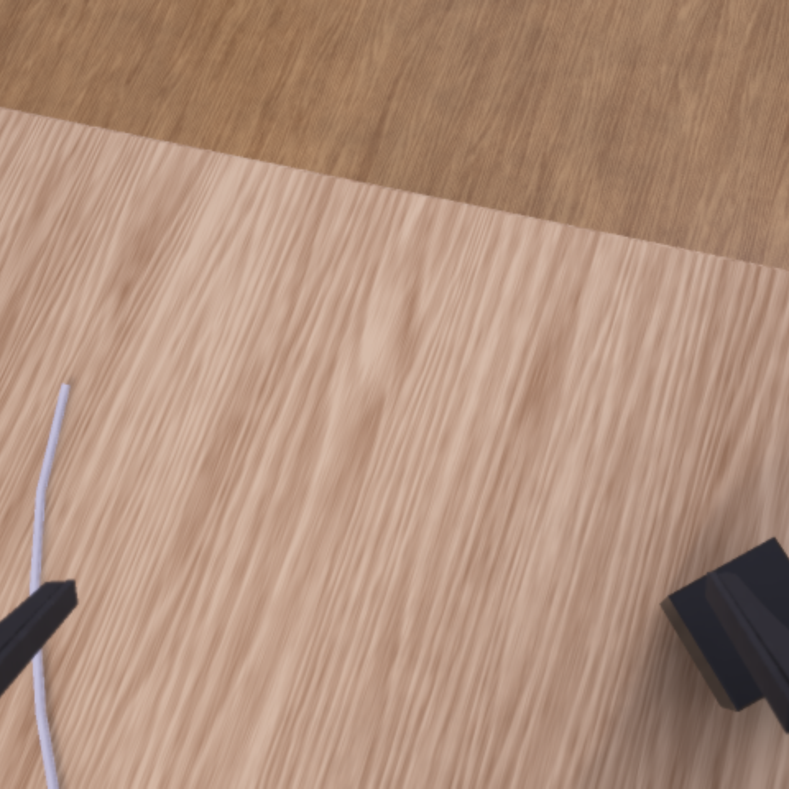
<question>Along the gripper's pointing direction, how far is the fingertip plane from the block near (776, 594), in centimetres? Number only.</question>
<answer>7.0</answer>
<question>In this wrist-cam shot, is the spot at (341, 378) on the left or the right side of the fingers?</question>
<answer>left</answer>
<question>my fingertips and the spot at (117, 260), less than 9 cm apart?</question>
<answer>No.</answer>
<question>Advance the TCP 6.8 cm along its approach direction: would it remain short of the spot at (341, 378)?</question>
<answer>Yes.</answer>
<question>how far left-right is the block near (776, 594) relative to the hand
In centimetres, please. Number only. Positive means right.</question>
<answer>+9.2</answer>
